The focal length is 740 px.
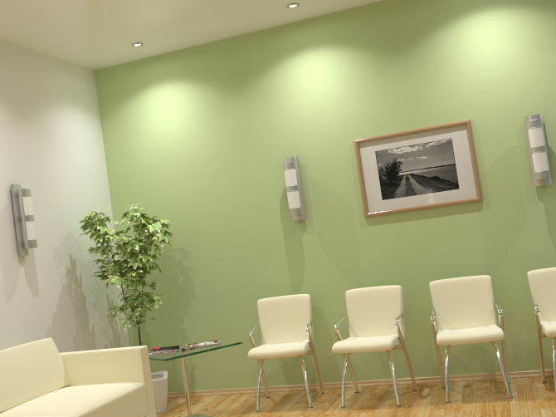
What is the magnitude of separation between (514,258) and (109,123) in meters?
4.02

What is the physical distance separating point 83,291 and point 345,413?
2.60m

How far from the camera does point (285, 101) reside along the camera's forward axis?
6816 millimetres

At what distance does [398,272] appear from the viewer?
6526 mm

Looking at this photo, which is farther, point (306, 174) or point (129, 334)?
point (129, 334)

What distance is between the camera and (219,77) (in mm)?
7005

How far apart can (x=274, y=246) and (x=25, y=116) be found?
98.6 inches

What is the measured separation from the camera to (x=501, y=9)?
6284 mm

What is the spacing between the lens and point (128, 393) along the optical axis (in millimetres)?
5087

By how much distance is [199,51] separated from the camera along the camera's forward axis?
23.2 ft

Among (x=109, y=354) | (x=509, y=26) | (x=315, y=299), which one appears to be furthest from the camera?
(x=315, y=299)

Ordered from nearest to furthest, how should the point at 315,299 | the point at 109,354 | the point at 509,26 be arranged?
the point at 109,354 → the point at 509,26 → the point at 315,299

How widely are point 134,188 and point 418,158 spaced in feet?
9.10

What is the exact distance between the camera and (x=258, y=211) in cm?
689

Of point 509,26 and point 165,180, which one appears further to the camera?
point 165,180

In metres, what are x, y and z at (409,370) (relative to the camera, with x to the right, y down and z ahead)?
(1.08, 1.33, 6.16)

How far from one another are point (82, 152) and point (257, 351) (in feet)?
8.42

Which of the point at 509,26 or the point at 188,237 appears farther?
the point at 188,237

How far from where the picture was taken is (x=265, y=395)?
6.71m

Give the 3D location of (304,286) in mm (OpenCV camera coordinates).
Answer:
(243, 717, 6767)

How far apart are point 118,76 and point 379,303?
341 cm

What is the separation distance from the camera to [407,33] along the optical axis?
6.50 meters

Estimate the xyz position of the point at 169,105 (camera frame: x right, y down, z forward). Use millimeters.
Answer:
(-1062, -1013, 7156)
